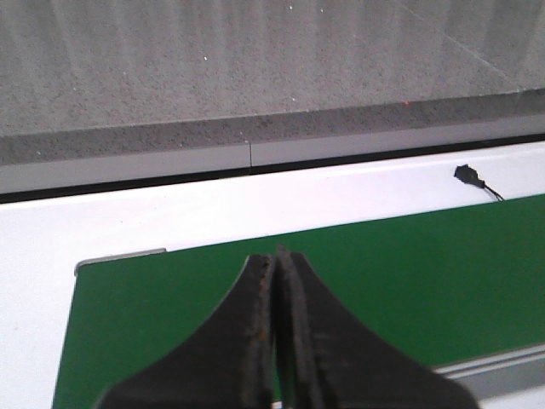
<question>Which is farther from the spot the photo was taken from, point <421, 313> or point <220, 152>?</question>
<answer>Point <220, 152></answer>
<question>Camera-to-point <221, 279> range?</question>
<answer>36.0 cm</answer>
<question>Could you estimate how far point <511, 146> is from the camera?</question>
<answer>64.1 cm</answer>
<question>What's the length of the vector from point <421, 313> to point <389, 225>?</question>
<answer>9.7 cm</answer>
